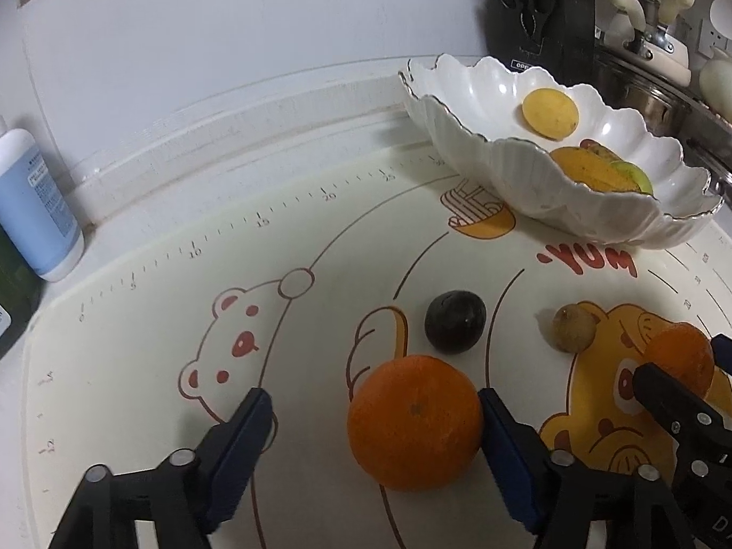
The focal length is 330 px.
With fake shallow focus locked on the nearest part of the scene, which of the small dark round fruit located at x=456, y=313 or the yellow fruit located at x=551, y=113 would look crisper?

the small dark round fruit

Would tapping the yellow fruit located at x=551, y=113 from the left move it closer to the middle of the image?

no

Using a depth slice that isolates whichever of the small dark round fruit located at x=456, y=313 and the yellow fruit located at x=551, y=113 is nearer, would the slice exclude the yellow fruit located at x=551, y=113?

yes

